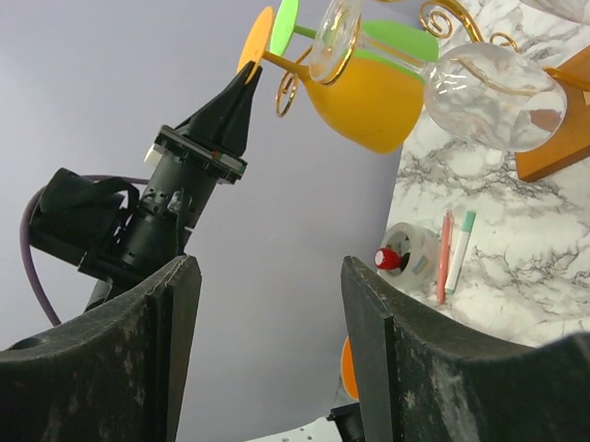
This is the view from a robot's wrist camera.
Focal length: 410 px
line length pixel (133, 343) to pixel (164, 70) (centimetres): 73.3
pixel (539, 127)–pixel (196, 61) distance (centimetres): 61.6
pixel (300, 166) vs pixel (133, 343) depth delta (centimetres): 71.7
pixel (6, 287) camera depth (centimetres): 64.6
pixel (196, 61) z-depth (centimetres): 74.2
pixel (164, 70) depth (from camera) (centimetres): 72.4
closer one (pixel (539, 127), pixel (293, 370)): pixel (539, 127)
